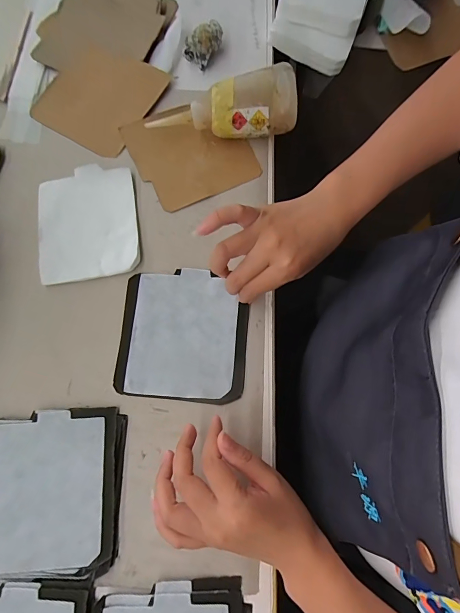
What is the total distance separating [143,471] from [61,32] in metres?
0.541

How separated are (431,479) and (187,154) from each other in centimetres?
38.9

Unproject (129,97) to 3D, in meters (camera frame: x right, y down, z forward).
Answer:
(-0.122, -0.255, 0.422)

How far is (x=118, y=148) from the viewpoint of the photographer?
412 millimetres

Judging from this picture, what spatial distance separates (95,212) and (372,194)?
295 millimetres

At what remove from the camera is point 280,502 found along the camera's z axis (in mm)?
272

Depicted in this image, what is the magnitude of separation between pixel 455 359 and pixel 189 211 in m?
0.299

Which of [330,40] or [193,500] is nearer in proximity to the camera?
[193,500]

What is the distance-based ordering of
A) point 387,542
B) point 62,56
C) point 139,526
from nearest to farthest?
point 387,542 → point 139,526 → point 62,56

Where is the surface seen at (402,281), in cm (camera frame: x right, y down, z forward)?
(13.7, -2.0, 26.8)

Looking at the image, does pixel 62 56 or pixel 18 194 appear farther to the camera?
pixel 62 56

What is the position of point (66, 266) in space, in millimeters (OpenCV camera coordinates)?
(-177, -43, 373)

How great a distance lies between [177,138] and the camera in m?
0.405

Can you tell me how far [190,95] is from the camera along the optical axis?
431mm

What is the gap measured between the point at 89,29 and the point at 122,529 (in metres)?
0.584

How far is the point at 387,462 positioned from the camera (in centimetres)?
21.6

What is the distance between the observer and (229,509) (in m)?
0.256

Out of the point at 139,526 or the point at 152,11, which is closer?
the point at 139,526

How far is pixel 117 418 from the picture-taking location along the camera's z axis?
337 millimetres

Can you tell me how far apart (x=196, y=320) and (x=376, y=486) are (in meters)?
0.218

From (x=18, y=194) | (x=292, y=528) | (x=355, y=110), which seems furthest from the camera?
(x=355, y=110)

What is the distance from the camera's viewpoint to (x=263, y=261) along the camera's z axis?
0.982ft

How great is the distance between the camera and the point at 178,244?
15.13 inches
